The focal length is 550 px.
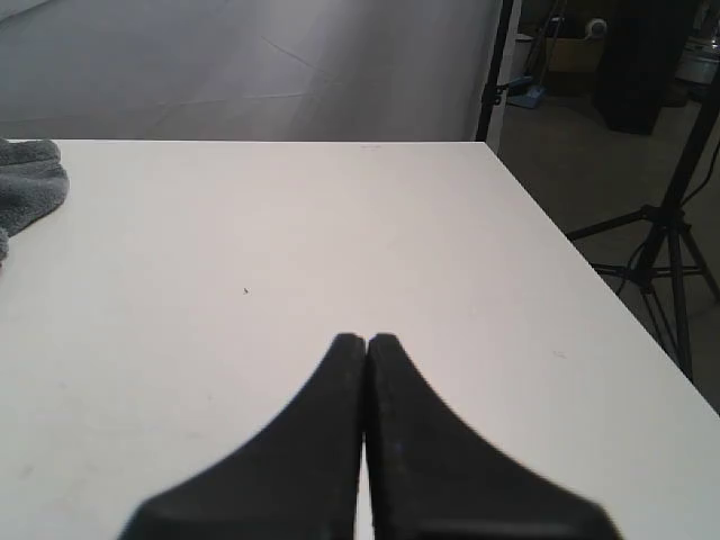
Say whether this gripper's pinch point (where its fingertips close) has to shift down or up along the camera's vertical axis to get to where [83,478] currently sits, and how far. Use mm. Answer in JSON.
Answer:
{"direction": "down", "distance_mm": 85}

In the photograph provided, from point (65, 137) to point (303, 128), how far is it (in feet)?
1.467

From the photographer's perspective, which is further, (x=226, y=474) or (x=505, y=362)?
(x=505, y=362)

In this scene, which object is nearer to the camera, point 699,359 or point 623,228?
point 699,359

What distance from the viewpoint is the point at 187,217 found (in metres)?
0.511

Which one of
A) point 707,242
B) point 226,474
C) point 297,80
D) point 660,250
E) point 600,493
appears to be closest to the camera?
point 226,474

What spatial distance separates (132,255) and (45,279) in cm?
6.3

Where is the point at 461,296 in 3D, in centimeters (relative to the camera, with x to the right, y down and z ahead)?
(8.1, 3.8, 43.6)

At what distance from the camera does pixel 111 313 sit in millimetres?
396

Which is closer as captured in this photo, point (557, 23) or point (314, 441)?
point (314, 441)

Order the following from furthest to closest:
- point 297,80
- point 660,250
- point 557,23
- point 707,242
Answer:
point 557,23, point 707,242, point 660,250, point 297,80

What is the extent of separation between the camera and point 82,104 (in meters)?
1.031

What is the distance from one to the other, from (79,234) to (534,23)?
2932mm

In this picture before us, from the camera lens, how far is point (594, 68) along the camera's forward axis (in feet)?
9.789

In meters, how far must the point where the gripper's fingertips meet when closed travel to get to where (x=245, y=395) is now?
0.240

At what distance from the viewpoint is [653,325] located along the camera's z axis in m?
1.256

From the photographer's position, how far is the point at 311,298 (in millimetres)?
424

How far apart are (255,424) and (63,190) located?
0.333m

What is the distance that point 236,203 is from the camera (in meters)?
0.539

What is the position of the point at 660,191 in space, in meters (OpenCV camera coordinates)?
(1.169, -0.216, 2.166)

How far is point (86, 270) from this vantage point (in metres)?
0.435

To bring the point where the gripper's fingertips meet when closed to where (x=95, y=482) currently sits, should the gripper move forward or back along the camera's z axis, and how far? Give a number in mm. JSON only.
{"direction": "forward", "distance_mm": 167}

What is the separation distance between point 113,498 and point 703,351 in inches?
57.11

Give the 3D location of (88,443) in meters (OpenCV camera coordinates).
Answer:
(-0.148, 0.107, 0.306)

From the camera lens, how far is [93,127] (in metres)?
1.057

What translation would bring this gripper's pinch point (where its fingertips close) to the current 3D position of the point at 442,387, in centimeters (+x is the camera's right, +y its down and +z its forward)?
(5.2, 5.6, 23.6)

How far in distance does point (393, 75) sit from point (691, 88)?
2.519 meters
